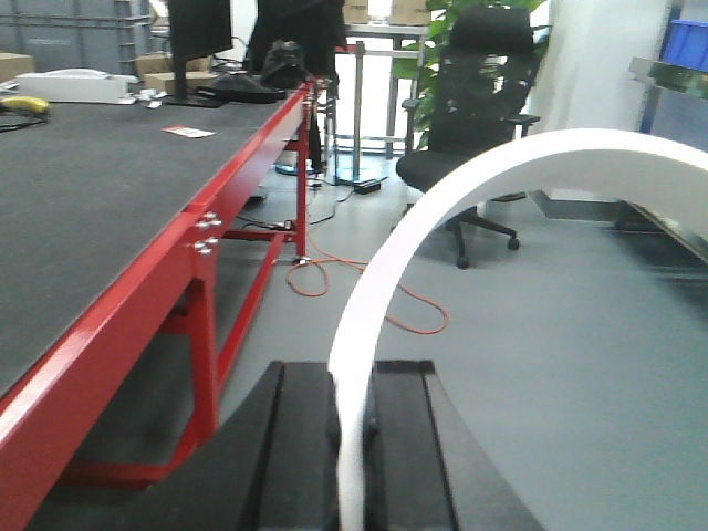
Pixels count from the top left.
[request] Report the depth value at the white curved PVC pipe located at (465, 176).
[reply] 0.12 m
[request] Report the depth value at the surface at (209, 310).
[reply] 1.11 m
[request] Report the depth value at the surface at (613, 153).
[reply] 0.13 m
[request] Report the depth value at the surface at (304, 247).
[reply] 3.00 m
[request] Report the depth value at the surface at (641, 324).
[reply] 2.49 m
